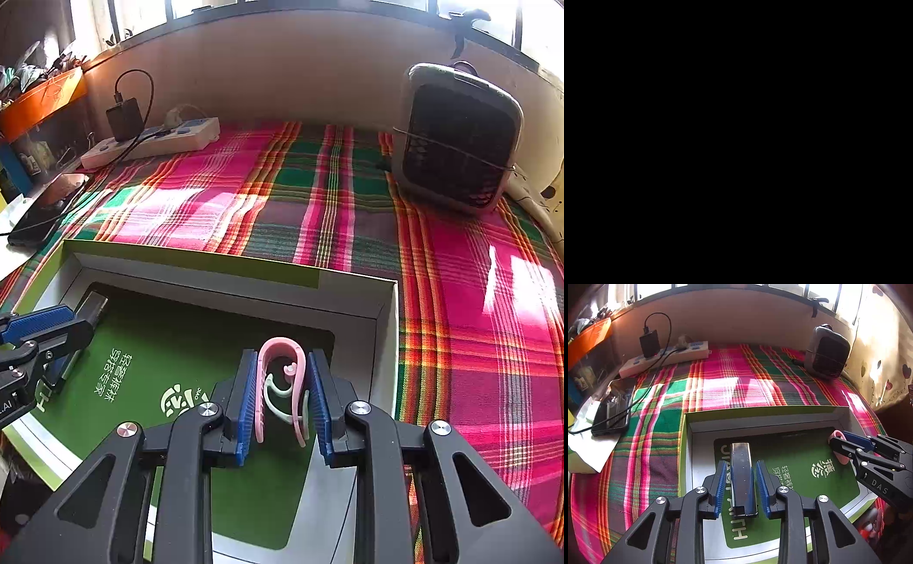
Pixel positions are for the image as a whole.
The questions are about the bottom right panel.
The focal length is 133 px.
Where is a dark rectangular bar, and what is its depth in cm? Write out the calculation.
Pixel: (741, 474)
Edge pixels: (730, 481), (754, 481)
Size in the image = 754 - 730 = 24 px
True size: about 2.1 cm
Distance from the camera = focal length * true size / size in the image = 133 * 2.1 / 24 = 11.6 cm
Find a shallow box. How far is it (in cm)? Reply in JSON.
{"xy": [762, 411], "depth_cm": 14.3}
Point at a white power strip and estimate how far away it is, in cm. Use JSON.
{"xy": [690, 354], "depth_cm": 25.7}
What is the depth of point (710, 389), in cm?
20.5
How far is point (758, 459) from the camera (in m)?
0.141
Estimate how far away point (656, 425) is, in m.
0.154
